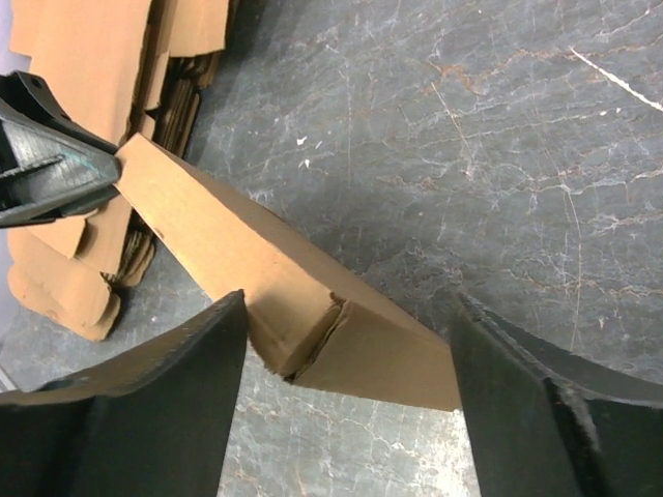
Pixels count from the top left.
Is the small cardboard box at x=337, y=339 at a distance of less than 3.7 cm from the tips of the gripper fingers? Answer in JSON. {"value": true}
